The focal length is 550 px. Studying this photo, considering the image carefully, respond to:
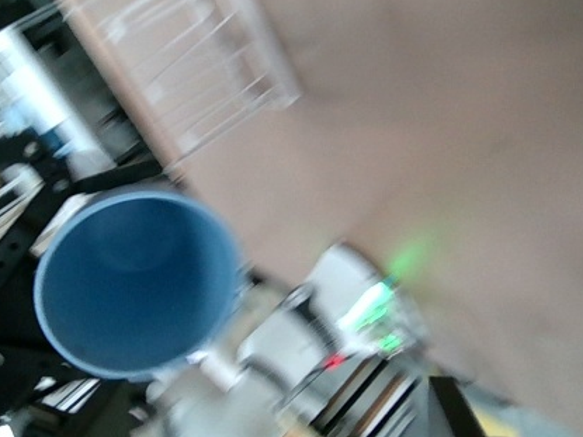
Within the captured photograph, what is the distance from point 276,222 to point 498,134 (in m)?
0.724

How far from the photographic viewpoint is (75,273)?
234mm

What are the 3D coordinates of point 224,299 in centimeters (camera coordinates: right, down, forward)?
(-2.8, 3.4, 23.1)

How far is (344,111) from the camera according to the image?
27.11 inches

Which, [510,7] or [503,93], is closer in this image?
[510,7]

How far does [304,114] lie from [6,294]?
552 millimetres

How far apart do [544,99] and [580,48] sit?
60 mm

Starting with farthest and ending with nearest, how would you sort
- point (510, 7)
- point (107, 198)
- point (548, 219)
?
point (548, 219), point (510, 7), point (107, 198)

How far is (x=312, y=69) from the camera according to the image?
26.86 inches

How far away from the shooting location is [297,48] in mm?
680

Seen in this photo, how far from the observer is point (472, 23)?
1.461 feet

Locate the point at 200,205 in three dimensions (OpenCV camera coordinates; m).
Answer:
(-0.037, -0.005, 0.226)

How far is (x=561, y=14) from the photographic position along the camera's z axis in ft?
1.245

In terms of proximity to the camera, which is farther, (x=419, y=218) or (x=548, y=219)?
(x=419, y=218)

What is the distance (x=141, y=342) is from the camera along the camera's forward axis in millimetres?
233

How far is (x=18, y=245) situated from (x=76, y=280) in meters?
0.072

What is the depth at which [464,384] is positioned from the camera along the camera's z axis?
0.967 meters

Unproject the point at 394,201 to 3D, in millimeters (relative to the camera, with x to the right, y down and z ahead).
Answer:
(141, -23, 740)

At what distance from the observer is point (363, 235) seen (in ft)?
2.915

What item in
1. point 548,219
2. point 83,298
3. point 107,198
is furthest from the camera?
point 548,219

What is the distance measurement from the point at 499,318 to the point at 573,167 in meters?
0.319

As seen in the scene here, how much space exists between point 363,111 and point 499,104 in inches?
7.96

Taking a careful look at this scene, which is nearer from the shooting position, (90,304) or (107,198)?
(107,198)
